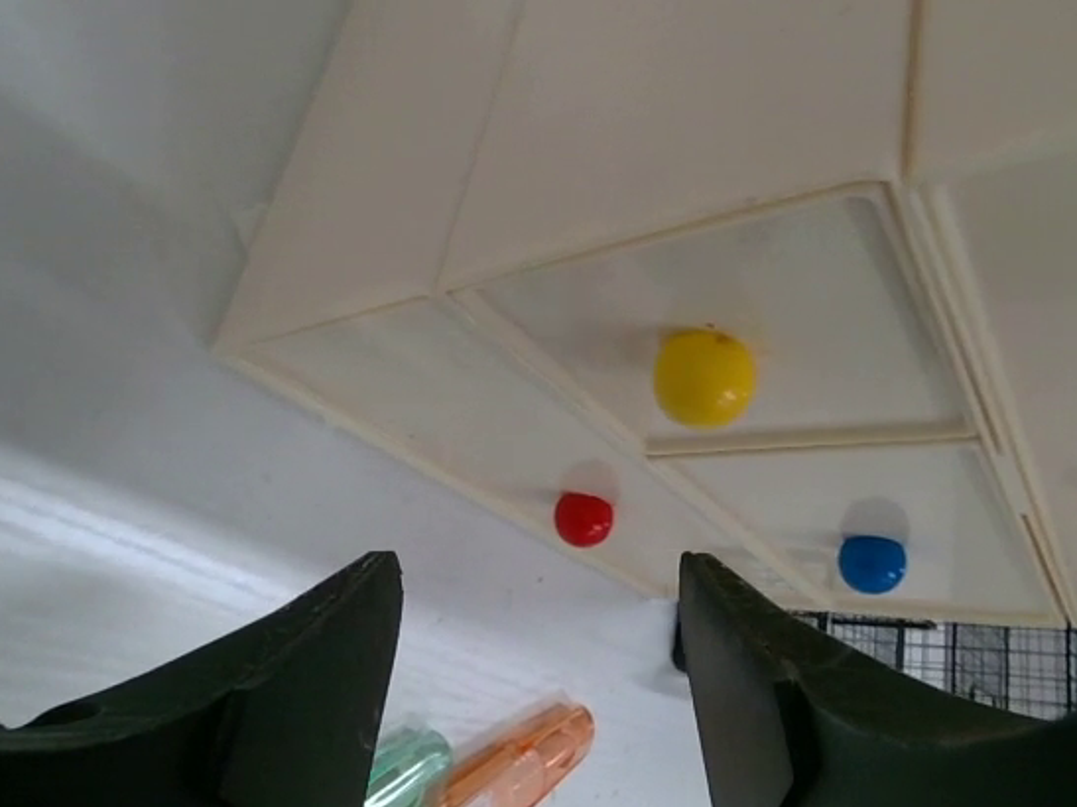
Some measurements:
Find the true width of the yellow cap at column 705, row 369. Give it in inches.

0.7 inches

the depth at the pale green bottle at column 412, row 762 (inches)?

8.9 inches

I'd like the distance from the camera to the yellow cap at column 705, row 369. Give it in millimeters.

136 millimeters

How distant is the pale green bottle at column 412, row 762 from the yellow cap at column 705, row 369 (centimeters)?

15.3 centimeters

